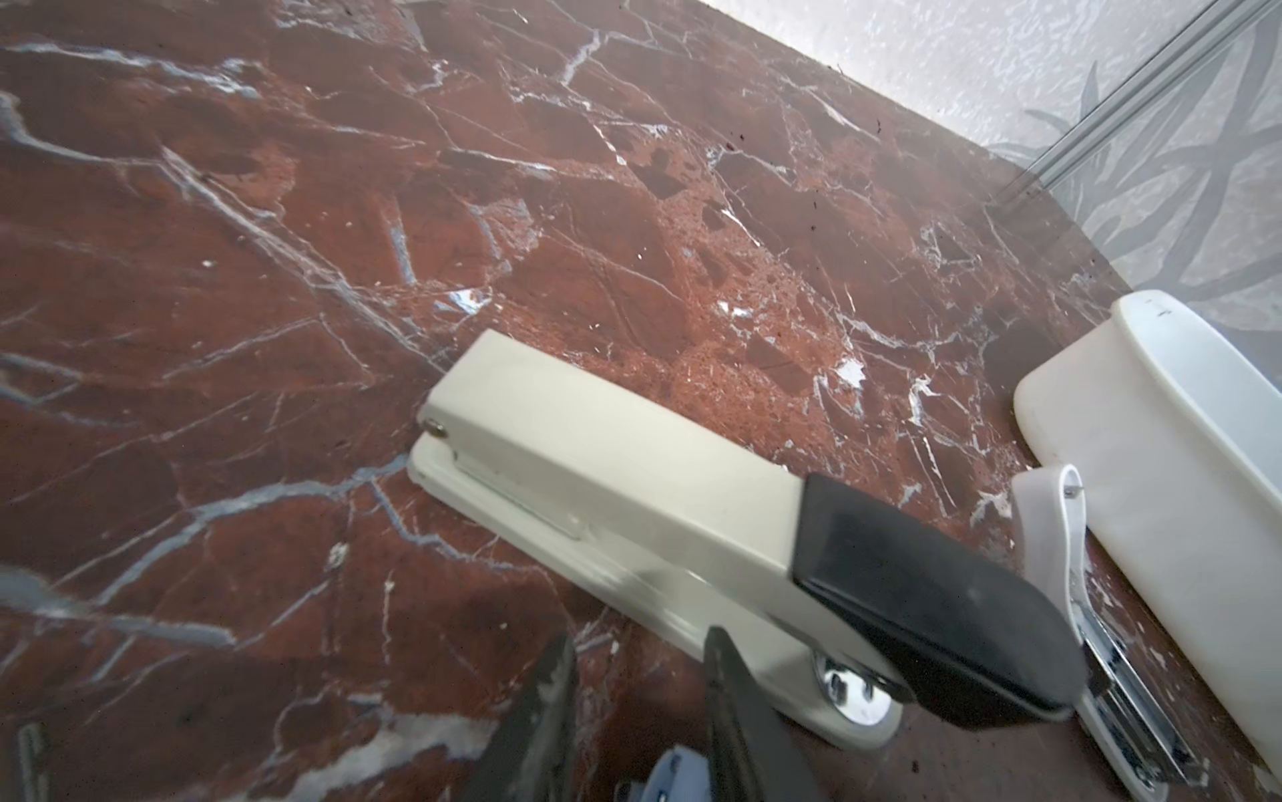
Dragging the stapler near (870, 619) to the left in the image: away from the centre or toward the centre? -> toward the centre
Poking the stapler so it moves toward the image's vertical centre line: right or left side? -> right
